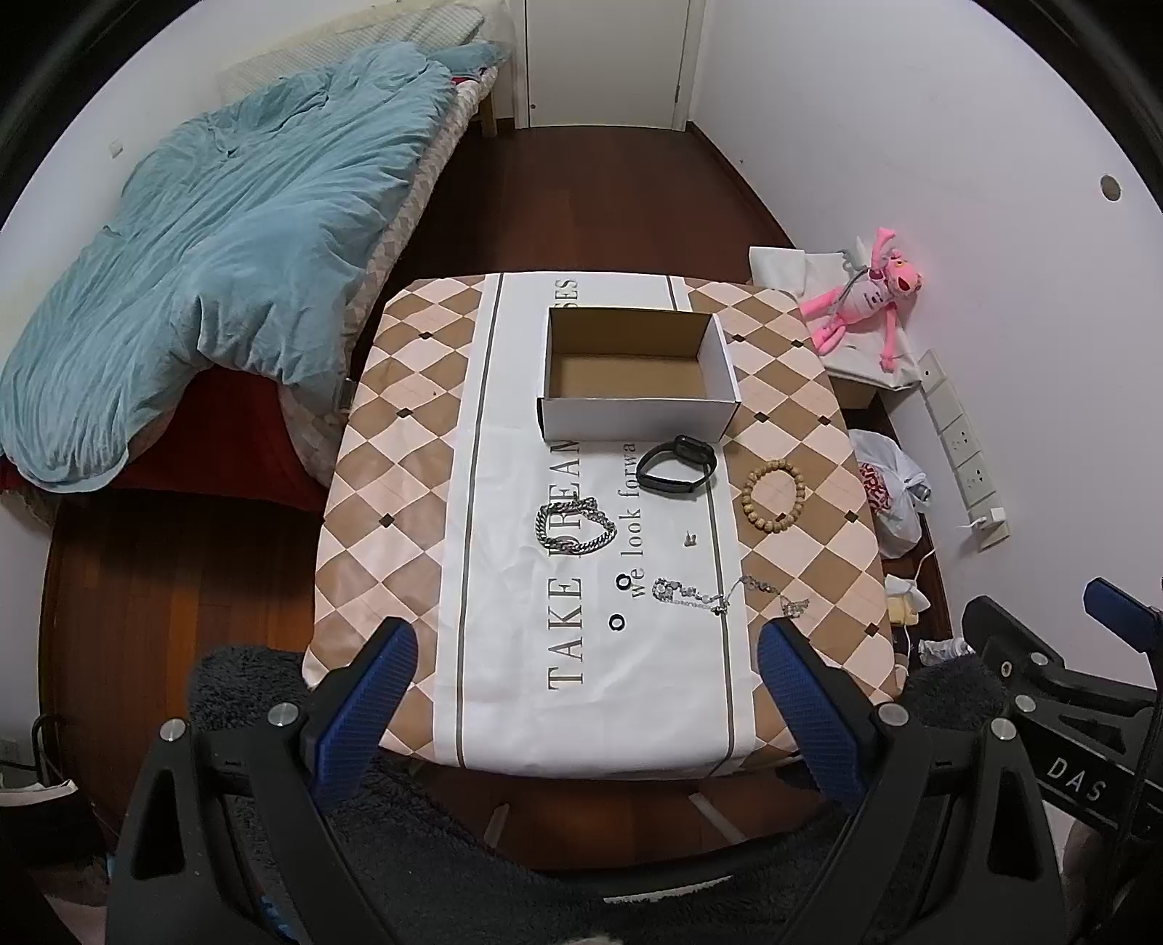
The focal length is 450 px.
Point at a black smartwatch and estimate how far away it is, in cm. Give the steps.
Location: (692, 451)
Opposite edges: (638, 464), (716, 464)
Size in pixels = 716 - 638 = 78 px
Actual size: about 7.6 cm
Depth = focal length * actual size / size in pixels = 450 * 7.6 / 78 = 43.8 cm
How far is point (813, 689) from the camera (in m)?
0.081
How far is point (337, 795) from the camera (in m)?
0.063
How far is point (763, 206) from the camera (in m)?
1.349
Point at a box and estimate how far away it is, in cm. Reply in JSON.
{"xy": [627, 375], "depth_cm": 47.5}
